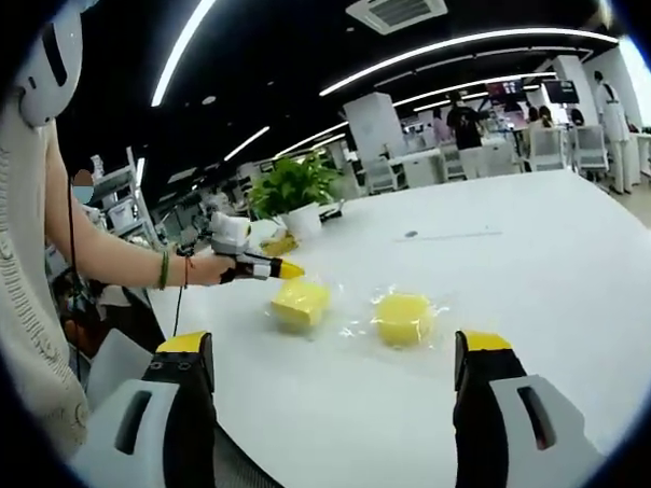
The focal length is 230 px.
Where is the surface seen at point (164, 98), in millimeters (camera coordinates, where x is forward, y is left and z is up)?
(1840, 2022, 1760)

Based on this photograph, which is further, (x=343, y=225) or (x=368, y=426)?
(x=343, y=225)

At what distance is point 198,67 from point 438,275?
332.3 centimetres

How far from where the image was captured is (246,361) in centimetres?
33.8

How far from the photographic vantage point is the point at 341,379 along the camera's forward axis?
25.3cm

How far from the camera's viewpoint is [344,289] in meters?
0.462

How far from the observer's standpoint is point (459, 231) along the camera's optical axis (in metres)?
0.497

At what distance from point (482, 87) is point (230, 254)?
21.725ft

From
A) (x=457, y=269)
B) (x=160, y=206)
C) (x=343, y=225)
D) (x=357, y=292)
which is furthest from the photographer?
(x=160, y=206)

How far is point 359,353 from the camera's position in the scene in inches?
11.27

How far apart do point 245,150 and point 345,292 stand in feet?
18.379

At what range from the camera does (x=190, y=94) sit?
7.769 feet

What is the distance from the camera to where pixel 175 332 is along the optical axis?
0.499m

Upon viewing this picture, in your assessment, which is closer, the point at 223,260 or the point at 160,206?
the point at 223,260

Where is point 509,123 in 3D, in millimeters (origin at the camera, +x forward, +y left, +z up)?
(2019, -2517, 1641)

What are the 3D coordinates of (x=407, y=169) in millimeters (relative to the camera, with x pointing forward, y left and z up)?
(2991, -1180, 1064)

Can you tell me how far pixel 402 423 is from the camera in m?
0.166

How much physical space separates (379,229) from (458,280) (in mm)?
388

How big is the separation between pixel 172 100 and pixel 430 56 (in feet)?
16.137

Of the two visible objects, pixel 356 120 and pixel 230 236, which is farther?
pixel 356 120

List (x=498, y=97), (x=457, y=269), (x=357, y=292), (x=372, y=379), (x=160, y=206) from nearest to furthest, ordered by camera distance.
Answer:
1. (x=372, y=379)
2. (x=457, y=269)
3. (x=357, y=292)
4. (x=498, y=97)
5. (x=160, y=206)

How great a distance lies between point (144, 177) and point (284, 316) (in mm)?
5683

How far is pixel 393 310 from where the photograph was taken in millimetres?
290
